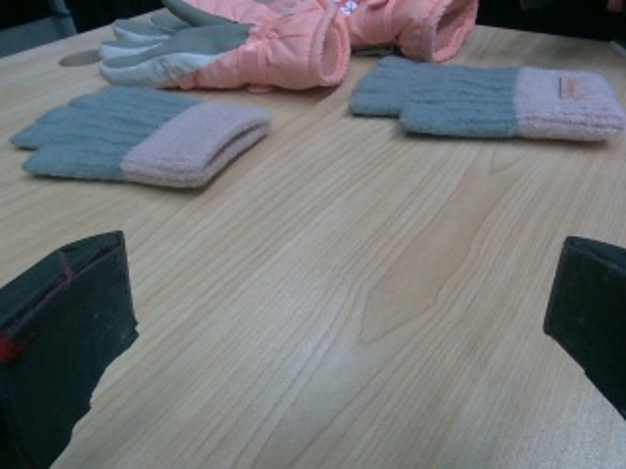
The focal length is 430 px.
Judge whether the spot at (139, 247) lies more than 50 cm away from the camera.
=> no
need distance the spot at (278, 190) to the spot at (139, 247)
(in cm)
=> roughly 7.3 cm
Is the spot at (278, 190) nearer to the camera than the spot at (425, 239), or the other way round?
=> the spot at (425, 239)
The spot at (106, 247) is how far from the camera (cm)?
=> roughly 7.9 cm
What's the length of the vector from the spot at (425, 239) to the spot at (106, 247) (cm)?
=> roughly 13.9 cm
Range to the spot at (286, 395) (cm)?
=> roughly 13.4 cm
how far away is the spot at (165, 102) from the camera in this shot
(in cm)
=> roughly 28.4 cm
